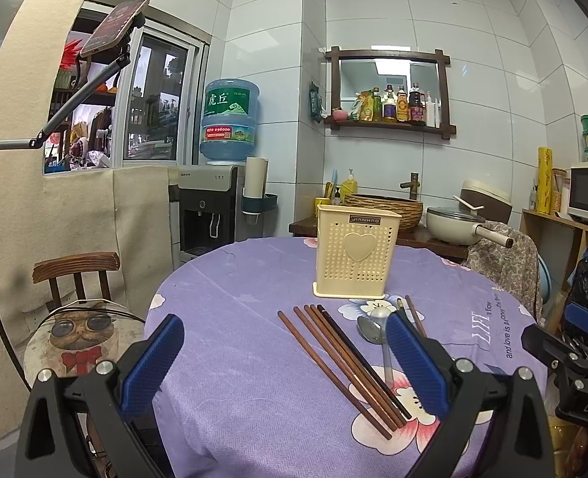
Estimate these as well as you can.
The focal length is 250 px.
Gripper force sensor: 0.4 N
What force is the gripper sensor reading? 0.4 N
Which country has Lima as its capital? Peru
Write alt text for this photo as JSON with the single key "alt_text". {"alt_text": "A robot's view of a round table in a tiled room, with a water dispenser and a mirrored shelf of bottles behind it"}
Determine the distance from the cream perforated utensil holder at (354, 252) to the cat cushion at (78, 330). Report lengths in millimetres. Format: JSON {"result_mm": 603}
How far away from the viewer does the cream perforated utensil holder at (354, 252) sit in millimetres? Format: JSON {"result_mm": 417}
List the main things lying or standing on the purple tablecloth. chopsticks, spoons, cream plastic basket
Depth to the cat cushion at (78, 330), please. Report lengths in millimetres. Format: JSON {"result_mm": 368}
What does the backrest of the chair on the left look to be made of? wood
